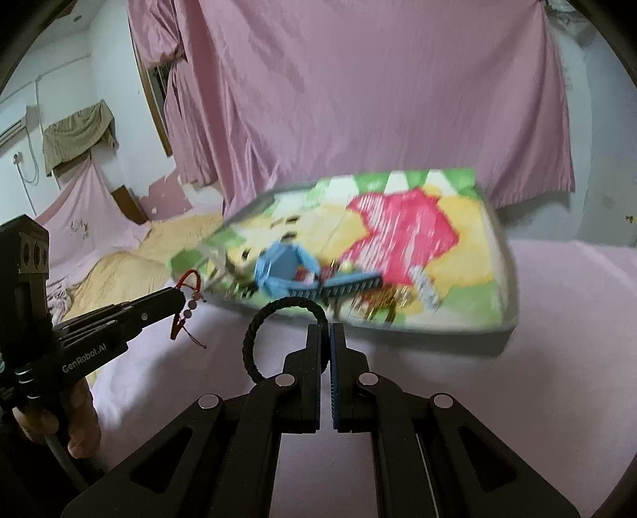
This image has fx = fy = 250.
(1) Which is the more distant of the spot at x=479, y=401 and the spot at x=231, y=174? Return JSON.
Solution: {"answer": "spot at x=231, y=174"}
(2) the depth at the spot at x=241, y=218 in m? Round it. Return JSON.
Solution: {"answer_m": 0.38}
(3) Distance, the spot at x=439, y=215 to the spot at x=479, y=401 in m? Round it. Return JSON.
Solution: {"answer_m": 0.22}
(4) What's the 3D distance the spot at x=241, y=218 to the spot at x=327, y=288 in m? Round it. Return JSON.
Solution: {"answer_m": 0.25}
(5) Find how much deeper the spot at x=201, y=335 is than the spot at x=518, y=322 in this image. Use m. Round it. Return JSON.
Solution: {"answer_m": 0.08}
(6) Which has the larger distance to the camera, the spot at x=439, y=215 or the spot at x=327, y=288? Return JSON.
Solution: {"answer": "spot at x=439, y=215"}
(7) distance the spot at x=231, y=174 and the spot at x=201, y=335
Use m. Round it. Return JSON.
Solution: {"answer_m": 1.00}
